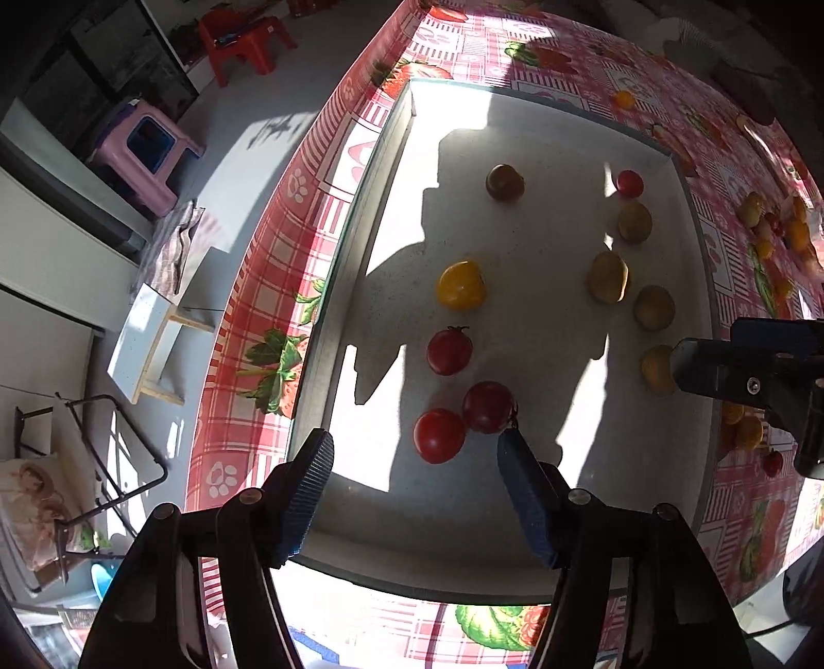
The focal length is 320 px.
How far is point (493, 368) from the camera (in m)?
0.151
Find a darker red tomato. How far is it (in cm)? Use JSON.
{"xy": [488, 406], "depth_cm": 12.9}
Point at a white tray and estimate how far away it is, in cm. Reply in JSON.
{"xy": [481, 532], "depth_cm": 13.5}
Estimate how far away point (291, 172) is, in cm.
13.4
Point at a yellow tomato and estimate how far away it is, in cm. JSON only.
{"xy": [460, 286], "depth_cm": 13.9}
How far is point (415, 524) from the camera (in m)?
0.137
